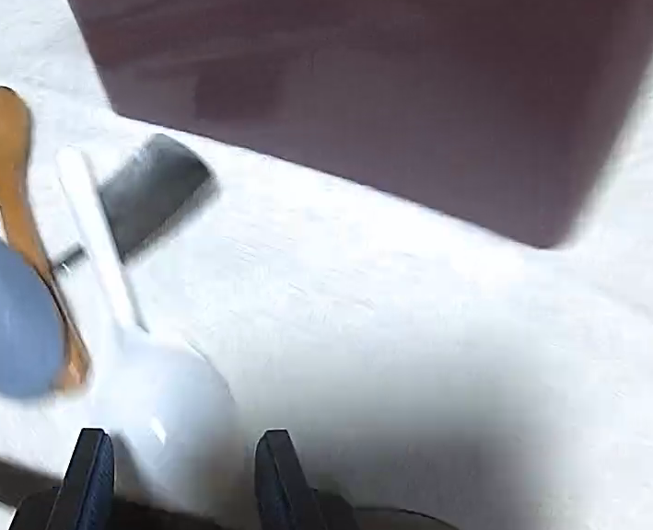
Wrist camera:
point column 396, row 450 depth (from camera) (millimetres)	138
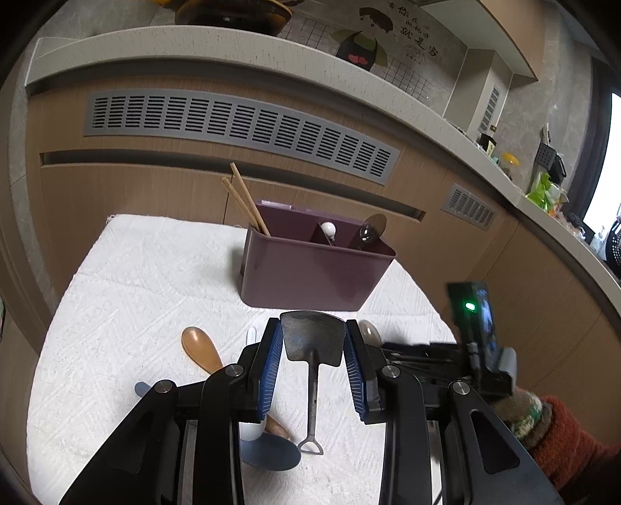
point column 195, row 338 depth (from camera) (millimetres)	211
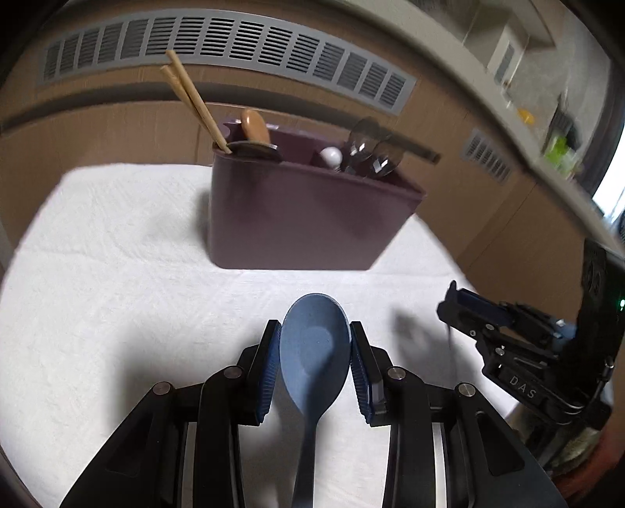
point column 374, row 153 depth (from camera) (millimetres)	221
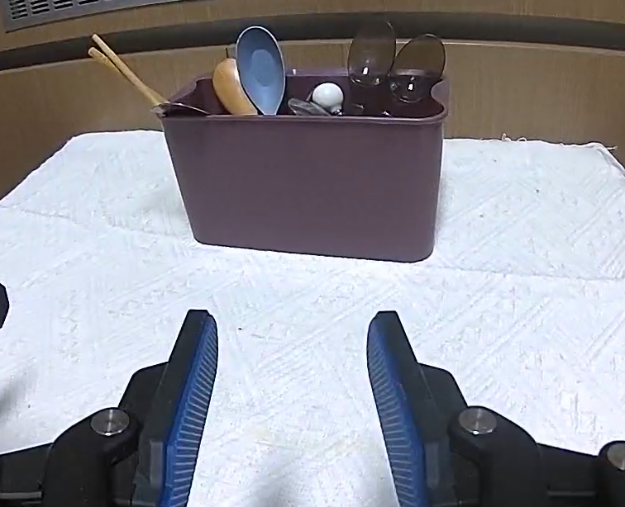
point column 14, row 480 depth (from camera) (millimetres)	66
